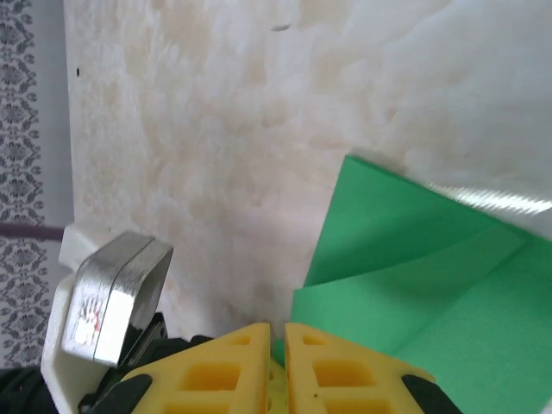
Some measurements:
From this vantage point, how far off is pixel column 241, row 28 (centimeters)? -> 19.1 centimeters
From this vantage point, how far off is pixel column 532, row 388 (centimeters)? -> 10.1 centimeters
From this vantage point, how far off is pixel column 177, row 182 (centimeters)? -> 26.2 centimeters
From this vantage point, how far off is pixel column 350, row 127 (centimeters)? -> 14.1 centimeters
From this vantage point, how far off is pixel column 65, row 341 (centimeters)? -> 12.3 centimeters
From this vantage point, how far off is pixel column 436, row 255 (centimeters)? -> 11.7 centimeters
